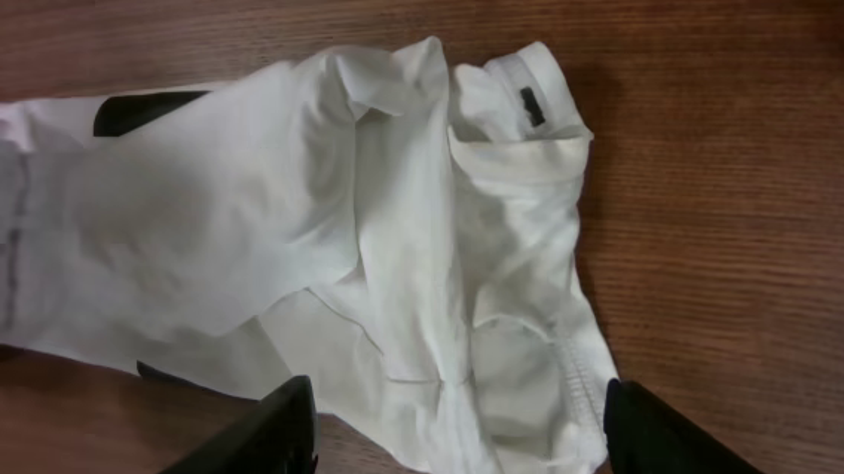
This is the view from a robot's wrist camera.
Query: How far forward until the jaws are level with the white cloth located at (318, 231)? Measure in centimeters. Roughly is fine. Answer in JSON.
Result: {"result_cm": 9}
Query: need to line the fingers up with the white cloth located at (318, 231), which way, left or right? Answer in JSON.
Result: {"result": "left"}
